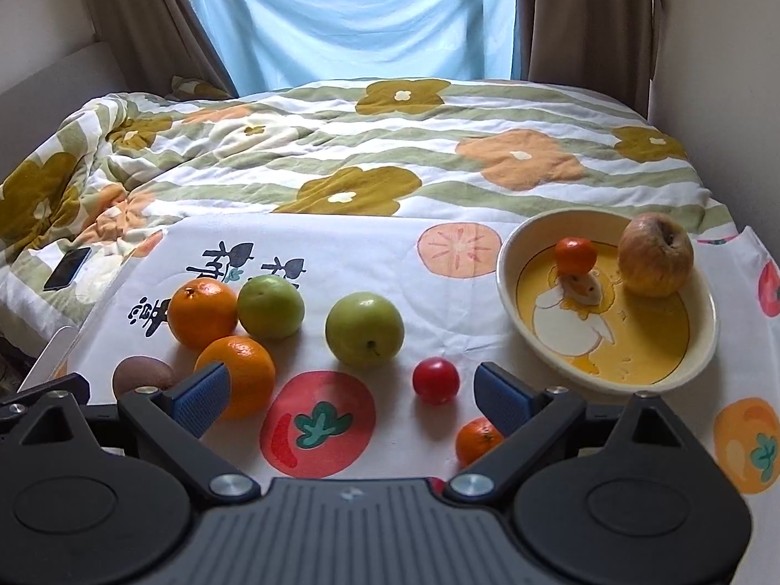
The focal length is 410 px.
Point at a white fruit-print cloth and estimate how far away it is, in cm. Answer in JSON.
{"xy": [399, 261], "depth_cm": 36.7}
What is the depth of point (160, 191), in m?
0.96
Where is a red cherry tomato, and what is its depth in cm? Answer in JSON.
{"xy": [435, 381], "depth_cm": 24.9}
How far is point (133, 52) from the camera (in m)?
1.42
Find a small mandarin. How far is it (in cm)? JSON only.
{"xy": [476, 440], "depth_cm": 20.8}
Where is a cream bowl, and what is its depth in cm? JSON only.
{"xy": [505, 275], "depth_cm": 29.4}
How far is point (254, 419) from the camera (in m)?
0.27
